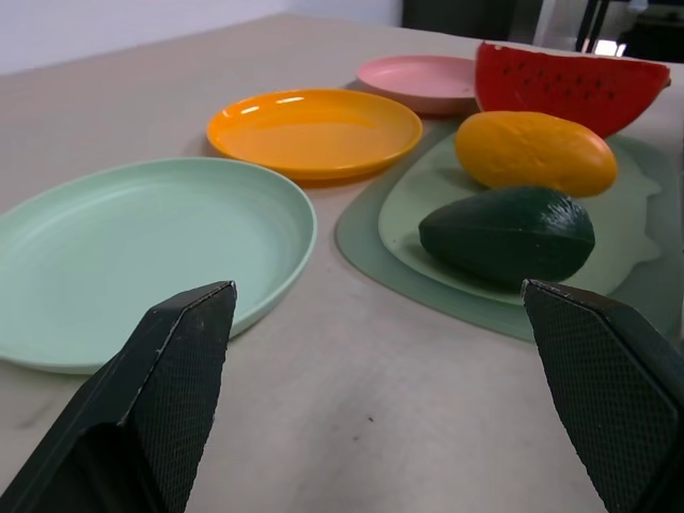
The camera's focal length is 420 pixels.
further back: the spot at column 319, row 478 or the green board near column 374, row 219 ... the green board near column 374, row 219
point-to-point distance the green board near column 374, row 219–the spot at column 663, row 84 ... 259 mm
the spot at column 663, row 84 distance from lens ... 327 mm
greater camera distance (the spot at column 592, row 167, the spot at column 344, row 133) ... the spot at column 344, row 133
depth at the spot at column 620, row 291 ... 225 mm
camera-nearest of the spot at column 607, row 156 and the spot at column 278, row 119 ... the spot at column 607, row 156
